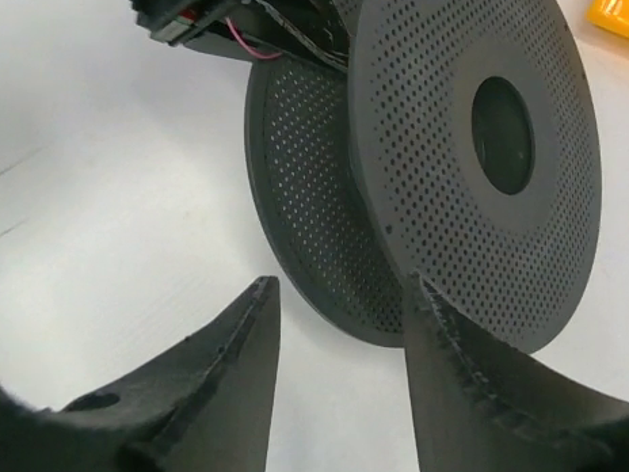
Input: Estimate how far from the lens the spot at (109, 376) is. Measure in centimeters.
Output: roughly 33.4 cm
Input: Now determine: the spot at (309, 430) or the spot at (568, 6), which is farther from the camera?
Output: the spot at (568, 6)
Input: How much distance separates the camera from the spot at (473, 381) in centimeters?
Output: roughly 7.9 cm
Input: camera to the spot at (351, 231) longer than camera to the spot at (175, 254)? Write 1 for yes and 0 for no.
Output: 0
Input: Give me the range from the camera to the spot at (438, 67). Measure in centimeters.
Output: roughly 22.1 cm
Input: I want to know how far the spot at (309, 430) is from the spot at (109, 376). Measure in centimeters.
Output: roughly 11.7 cm
